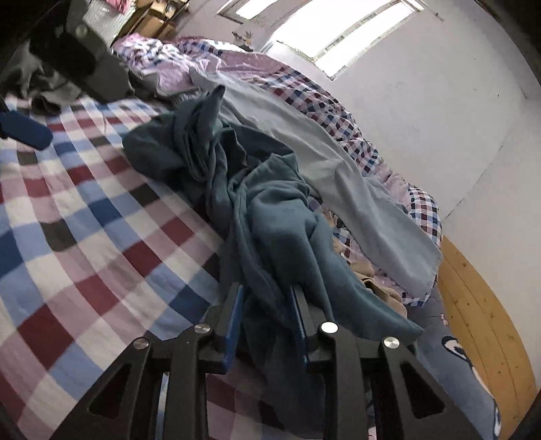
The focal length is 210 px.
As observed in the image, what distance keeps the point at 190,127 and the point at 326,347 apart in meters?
0.223

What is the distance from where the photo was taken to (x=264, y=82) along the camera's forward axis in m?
0.569

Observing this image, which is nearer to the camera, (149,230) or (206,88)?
(149,230)

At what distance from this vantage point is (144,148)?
0.173 m

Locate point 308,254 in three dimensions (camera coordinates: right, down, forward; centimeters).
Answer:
(2.5, 1.1, 12.0)

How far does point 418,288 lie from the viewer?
47.9cm

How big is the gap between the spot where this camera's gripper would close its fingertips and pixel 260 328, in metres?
0.027

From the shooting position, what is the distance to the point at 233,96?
0.465 m

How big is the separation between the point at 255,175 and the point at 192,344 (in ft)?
0.621

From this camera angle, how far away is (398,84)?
0.796 m

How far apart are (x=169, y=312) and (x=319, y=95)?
83.3 cm

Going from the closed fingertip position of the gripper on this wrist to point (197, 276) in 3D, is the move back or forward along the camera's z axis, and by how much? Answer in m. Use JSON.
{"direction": "forward", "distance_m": 0.032}

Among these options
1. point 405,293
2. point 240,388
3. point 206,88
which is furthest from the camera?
point 405,293

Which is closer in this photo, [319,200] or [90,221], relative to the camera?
[90,221]

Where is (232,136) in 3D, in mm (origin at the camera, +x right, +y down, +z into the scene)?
(-41, -119, 230)

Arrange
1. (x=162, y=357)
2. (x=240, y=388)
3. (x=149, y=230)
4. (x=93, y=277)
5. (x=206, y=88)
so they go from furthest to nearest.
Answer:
(x=206, y=88) > (x=149, y=230) > (x=240, y=388) > (x=93, y=277) > (x=162, y=357)

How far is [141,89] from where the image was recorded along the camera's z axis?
0.289m

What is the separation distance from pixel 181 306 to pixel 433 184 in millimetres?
1478

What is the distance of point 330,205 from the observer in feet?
1.764

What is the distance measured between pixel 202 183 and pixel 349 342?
19.4cm

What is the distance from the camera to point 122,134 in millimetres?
195

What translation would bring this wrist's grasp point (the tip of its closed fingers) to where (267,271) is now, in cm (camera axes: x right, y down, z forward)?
(0.0, -1.4, 0.0)

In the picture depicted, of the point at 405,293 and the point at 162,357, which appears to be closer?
the point at 162,357

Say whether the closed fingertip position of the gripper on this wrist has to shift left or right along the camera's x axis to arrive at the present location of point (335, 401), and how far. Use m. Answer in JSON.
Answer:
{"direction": "right", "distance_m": 0.018}

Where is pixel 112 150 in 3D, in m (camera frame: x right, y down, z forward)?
(-0.171, -0.094, 0.169)

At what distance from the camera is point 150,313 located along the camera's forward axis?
114 mm

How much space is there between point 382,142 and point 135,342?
1.315 metres
